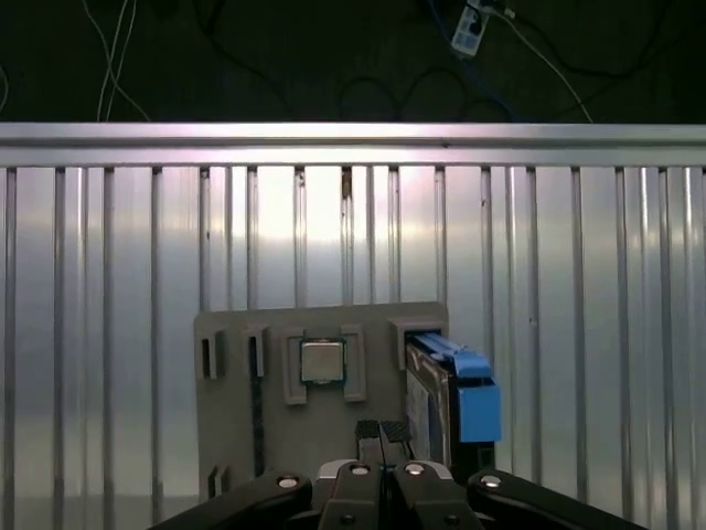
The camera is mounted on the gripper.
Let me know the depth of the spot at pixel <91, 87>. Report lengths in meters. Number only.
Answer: 1.21
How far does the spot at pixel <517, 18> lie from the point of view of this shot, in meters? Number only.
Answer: 1.24
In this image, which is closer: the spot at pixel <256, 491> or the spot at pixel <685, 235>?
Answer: spot at pixel <256, 491>
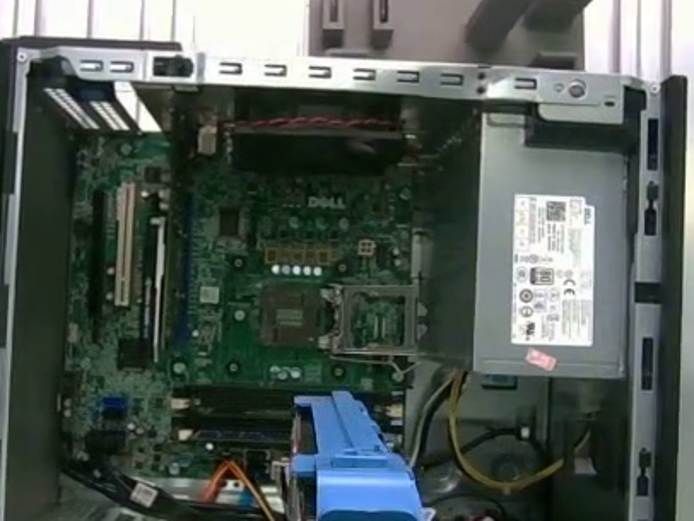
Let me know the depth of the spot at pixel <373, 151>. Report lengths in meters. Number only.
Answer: 0.40
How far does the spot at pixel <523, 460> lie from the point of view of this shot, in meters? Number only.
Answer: 0.50
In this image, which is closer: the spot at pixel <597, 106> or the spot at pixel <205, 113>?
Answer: spot at pixel <597, 106>
